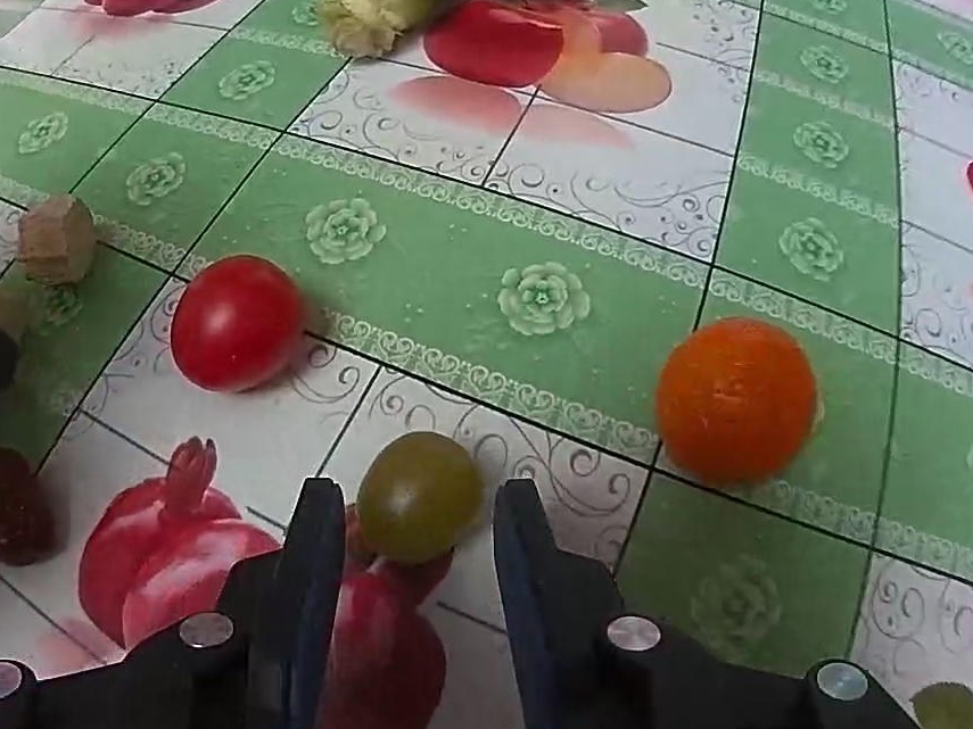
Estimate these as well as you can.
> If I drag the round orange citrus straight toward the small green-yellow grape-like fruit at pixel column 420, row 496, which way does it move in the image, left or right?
left
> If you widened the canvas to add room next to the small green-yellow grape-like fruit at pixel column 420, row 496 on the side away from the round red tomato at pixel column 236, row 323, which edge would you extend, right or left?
right
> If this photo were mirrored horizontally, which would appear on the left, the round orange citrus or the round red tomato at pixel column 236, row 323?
the round orange citrus
